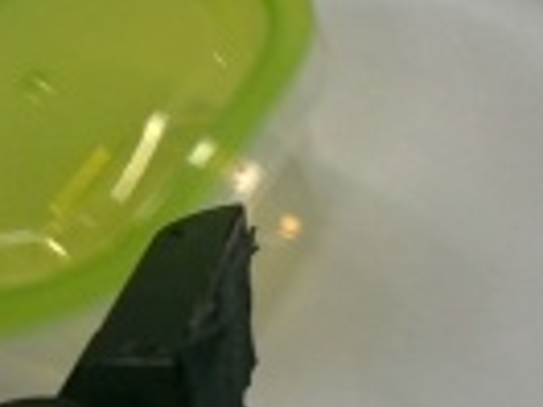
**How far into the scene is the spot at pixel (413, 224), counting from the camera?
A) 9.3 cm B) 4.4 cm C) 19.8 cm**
C

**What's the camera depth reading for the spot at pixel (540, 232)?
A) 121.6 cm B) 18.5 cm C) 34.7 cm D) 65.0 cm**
B

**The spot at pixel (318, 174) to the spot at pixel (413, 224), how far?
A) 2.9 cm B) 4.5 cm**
A

